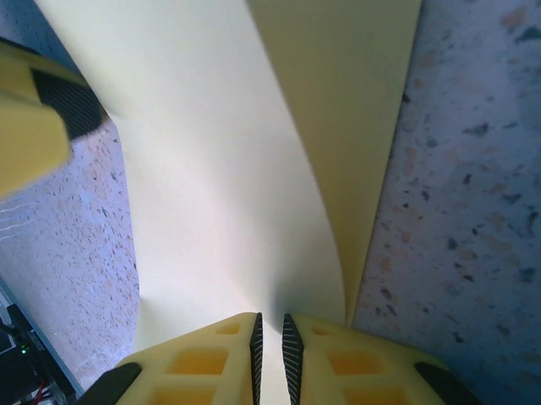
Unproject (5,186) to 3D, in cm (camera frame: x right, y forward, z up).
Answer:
(-6.6, 8.1, 0.5)

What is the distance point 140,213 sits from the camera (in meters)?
0.128

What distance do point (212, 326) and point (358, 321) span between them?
35mm

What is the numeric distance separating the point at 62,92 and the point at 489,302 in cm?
13.9

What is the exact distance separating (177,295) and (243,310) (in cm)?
3.8

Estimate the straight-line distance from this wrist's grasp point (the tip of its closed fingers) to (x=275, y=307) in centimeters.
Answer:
0.6

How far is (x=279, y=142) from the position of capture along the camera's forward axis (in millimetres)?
75

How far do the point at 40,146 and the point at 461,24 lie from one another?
0.318 feet

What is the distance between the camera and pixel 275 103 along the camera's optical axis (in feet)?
0.236

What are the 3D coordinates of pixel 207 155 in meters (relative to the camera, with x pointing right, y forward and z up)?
(-0.018, 0.092, 0.014)

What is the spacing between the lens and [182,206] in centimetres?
10.8

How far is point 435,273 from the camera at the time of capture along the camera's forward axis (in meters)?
0.061

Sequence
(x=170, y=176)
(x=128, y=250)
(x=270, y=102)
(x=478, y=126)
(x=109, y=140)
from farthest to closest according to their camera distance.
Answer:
(x=128, y=250)
(x=109, y=140)
(x=170, y=176)
(x=270, y=102)
(x=478, y=126)

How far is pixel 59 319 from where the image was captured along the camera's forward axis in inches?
11.98

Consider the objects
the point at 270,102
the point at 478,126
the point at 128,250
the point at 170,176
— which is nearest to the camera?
the point at 478,126

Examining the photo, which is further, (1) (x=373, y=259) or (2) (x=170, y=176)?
(2) (x=170, y=176)

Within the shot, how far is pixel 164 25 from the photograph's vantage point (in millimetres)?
87

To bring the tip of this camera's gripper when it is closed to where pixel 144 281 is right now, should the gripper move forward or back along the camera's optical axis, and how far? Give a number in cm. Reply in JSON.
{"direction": "forward", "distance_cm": 5.3}

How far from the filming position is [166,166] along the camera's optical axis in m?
0.106

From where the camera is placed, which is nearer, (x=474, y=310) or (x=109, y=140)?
(x=474, y=310)

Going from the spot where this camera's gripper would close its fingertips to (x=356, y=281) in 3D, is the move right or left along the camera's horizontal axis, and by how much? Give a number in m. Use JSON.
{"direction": "right", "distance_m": 0.017}

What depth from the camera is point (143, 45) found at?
0.095 metres

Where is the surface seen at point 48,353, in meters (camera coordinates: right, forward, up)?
(-0.279, 0.409, -0.186)

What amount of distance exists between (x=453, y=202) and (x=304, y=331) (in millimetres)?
43

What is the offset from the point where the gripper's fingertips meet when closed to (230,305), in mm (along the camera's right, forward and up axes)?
(-15, 16, 2)
